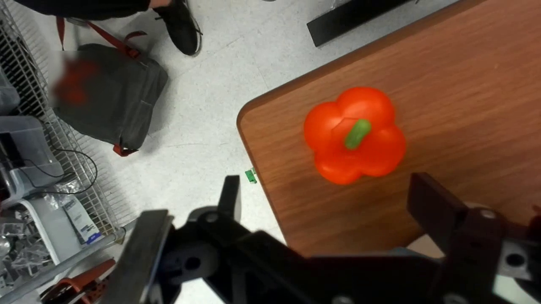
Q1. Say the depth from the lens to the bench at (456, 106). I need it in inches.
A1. 7.4 inches

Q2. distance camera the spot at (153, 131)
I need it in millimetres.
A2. 1121 millimetres

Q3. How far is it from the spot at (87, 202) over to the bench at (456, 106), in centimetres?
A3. 123.9 centimetres

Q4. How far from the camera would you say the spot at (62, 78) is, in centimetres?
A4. 103.1 centimetres

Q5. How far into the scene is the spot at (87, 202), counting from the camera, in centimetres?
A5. 112.8 centimetres

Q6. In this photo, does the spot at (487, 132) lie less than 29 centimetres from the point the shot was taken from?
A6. Yes

